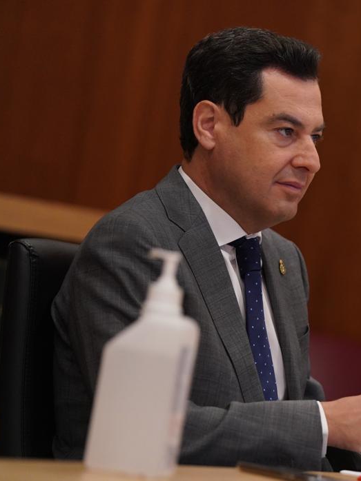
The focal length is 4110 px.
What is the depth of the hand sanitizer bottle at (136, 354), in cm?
441.6
